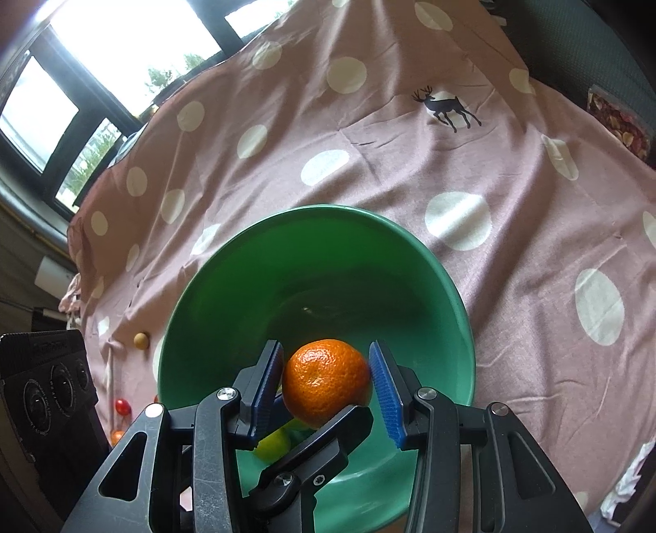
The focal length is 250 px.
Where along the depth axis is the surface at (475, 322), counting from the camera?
Its depth is about 6.1 in.
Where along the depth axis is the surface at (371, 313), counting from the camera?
Its depth is about 7.3 in.
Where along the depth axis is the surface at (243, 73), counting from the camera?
Its depth is about 13.7 in.
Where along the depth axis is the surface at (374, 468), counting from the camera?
Its depth is about 5.1 in.
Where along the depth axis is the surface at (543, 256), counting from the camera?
Its depth is about 6.1 in.
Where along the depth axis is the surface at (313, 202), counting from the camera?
Its depth is about 10.4 in.
